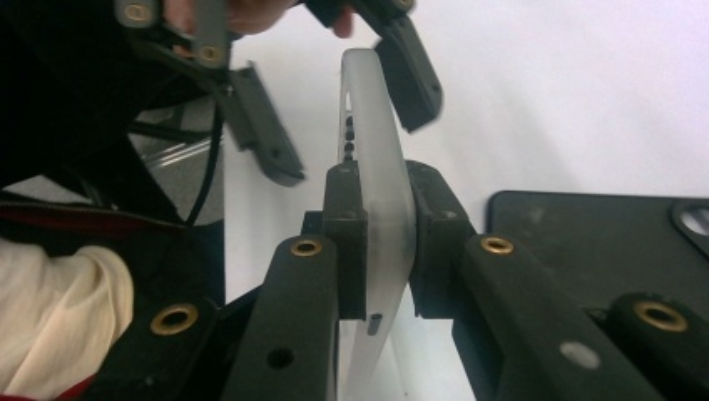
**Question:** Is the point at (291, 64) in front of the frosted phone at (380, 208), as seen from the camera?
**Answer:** no

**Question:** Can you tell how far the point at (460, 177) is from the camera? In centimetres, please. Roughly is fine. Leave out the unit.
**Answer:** 27

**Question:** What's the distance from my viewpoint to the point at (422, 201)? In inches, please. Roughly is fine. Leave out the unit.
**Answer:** 3

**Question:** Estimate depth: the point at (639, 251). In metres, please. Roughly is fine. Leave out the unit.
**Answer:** 0.20

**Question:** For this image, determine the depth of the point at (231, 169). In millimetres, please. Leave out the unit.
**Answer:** 346

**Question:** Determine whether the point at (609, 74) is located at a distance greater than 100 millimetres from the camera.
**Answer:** yes

